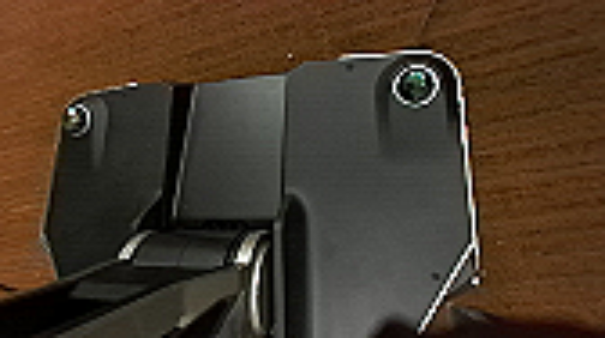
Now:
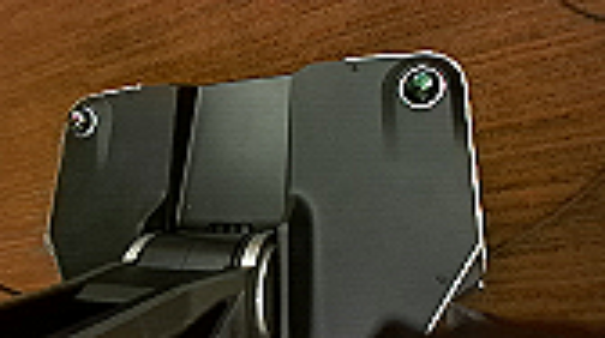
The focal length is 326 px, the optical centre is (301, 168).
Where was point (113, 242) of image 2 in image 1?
[109, 240]
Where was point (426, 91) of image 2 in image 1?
[419, 90]
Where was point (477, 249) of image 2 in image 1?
[469, 248]
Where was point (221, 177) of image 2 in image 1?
[217, 175]
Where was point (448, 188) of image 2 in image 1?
[442, 185]
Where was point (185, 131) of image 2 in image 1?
[181, 127]
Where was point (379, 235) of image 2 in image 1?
[374, 232]
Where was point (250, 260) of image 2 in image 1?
[245, 257]
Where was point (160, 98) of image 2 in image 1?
[156, 97]
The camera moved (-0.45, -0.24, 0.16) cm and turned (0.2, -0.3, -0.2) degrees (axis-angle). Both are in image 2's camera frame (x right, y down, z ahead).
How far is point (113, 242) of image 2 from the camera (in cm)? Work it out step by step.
Match in image 1: (109, 240)
Lens distortion: small
Without the rotation = (109, 240) rotated by (-0.2, 0.3, 0.2) degrees = (111, 240)
Parallax in x = 111 - 113 = -2 px, too small to triangulate
Estimated depth ≈ 49.8 cm
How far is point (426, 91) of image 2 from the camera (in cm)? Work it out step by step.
Match in image 1: (419, 90)
Lens distortion: small
Without the rotation = (419, 90) rotated by (-0.2, 0.3, 0.2) degrees = (421, 91)
Parallax in x = 421 - 426 = -5 px, too small to triangulate
Estimated depth ≈ 40.2 cm
